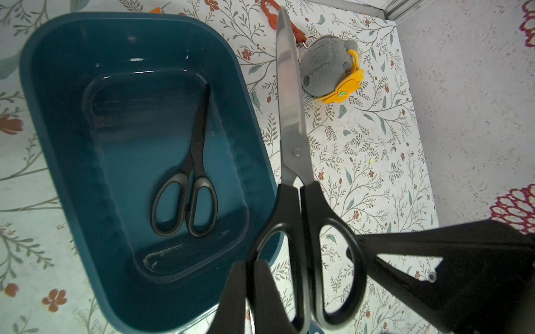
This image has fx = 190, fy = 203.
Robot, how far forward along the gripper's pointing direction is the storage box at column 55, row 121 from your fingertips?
around 8.3 cm

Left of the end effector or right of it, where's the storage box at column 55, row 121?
left

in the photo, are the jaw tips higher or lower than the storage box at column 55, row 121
lower

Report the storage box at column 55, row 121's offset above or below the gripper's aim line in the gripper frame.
5.1 cm up

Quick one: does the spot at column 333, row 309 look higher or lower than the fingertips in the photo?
lower

